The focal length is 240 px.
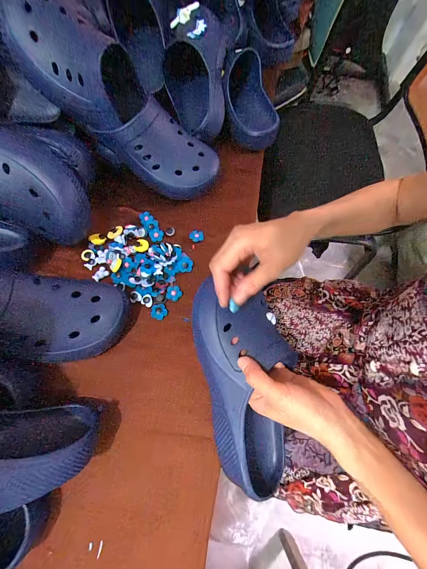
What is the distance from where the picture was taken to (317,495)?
37.8 cm

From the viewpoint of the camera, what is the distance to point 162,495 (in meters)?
0.308

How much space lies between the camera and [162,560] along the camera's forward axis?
28.9 centimetres

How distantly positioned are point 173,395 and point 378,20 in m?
2.029

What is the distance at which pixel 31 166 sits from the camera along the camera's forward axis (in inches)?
13.40

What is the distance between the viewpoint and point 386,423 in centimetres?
26.6

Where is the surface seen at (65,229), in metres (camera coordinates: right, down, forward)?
(-0.241, -0.091, 0.400)

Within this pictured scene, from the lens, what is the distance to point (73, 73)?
329mm

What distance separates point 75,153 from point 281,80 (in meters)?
0.935

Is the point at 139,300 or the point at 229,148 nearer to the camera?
the point at 139,300

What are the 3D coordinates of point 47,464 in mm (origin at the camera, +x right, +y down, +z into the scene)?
(-175, 190, 258)

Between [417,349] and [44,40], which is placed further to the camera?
[44,40]

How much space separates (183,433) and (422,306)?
32.3cm

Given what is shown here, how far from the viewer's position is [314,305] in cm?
46.5

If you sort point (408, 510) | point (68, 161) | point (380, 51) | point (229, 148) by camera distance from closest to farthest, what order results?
point (408, 510), point (68, 161), point (229, 148), point (380, 51)

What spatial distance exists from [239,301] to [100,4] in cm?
66.8

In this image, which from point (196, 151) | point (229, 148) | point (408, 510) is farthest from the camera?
point (229, 148)

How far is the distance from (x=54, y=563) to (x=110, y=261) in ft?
1.289

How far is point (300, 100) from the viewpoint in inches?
35.70

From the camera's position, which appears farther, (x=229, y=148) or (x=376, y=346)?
(x=229, y=148)

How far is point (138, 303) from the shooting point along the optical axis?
0.393 m

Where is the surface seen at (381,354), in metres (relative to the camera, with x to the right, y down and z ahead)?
(0.202, 0.084, 0.294)

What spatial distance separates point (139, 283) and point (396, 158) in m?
1.821
